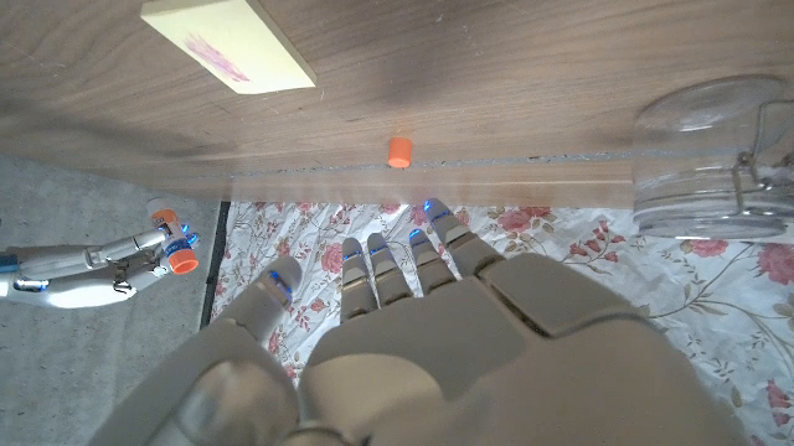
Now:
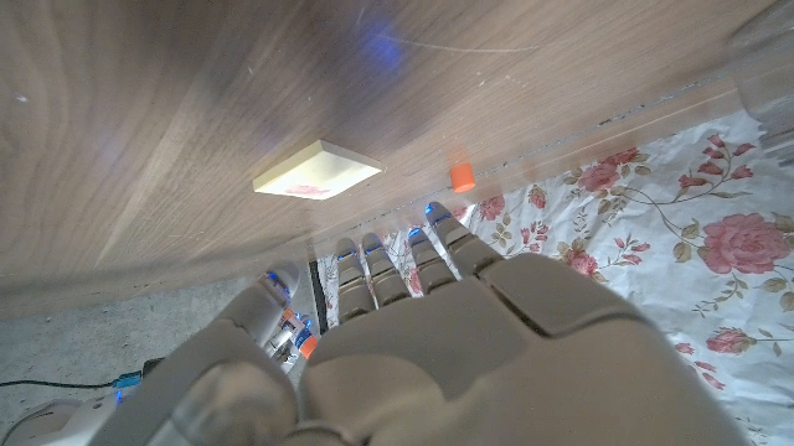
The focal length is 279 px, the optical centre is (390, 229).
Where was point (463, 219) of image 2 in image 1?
[392, 215]
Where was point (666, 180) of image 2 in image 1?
[562, 242]
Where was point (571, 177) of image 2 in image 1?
[494, 213]
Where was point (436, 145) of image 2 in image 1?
[381, 89]
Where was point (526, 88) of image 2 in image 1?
[479, 60]
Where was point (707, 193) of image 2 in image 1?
[585, 264]
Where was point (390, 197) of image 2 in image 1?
[323, 145]
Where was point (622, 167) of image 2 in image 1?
[534, 220]
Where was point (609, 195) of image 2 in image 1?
[518, 238]
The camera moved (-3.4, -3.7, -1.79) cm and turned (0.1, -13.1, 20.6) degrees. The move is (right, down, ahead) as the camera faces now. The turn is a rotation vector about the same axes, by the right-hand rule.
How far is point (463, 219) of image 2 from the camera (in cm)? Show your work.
Same point in image 1: (392, 215)
Lens distortion: small
Without the rotation = (392, 215) rotated by (-0.1, 13.1, -20.6) degrees = (450, 204)
Shift in y = 204 − 219 = -15 px
Pixels from centre = 204 − 229 = -25 px
Depth = (focal length × move down − pixels from centre × move ahead) ÷ shift = (279 × (-3.7) − (-25) × (-1.79)) ÷ (-15) = (-1032.3 − 44.75) ÷ (-15) = -1077.05 ÷ (-15) = 71.8 cm
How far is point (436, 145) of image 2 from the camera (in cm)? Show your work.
Same point in image 1: (381, 89)
Lens distortion: small, but non-square pixels can throw off triangulation
Depth by eye ≈ 25.1 cm
